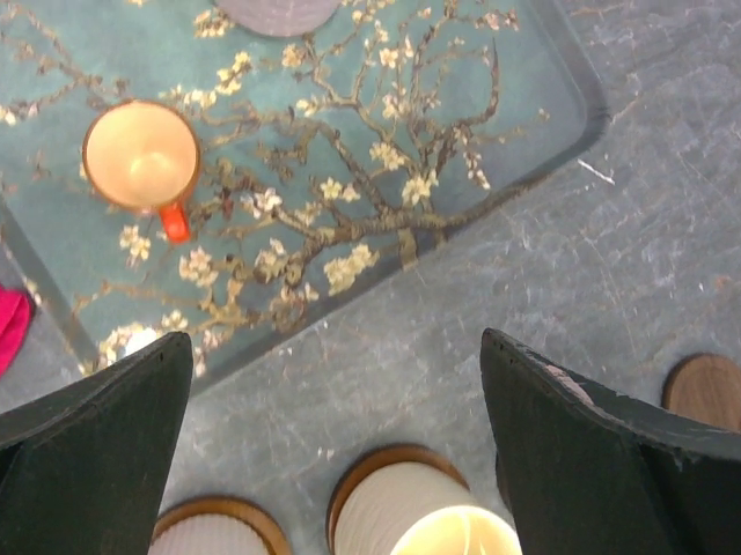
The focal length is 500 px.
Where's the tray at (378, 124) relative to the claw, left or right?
Right.
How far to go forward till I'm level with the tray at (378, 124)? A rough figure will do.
25 centimetres.
